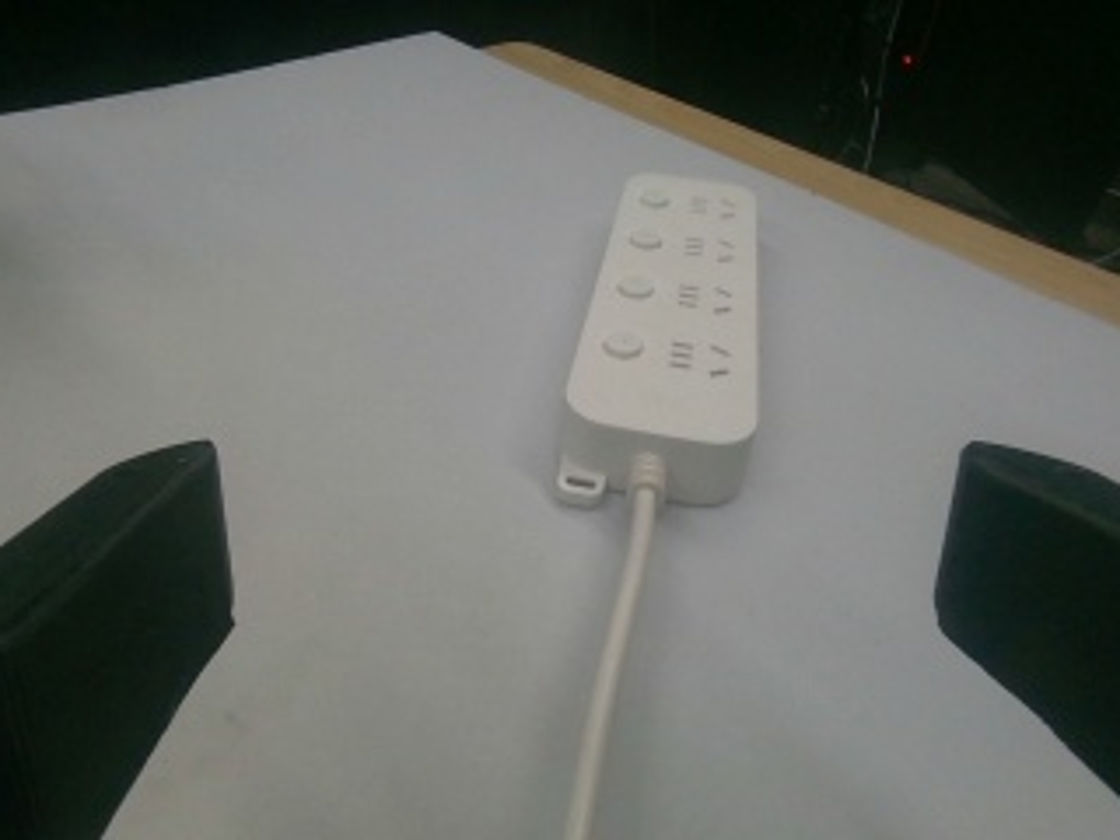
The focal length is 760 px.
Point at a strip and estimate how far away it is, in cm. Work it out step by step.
Position in the image: (670, 334)
Endpoints: (581, 336), (758, 356)
Apparent span = √((758 − 581)² + (356 − 336)²) = 178 px
Actual span ≈ 6.7 cm
Depth = focal length × actual span / apparent span = 760 × 6.7 / 178 = 28.6 cm
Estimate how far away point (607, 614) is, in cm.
23.7
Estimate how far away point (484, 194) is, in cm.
45.1
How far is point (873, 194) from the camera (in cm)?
50.2
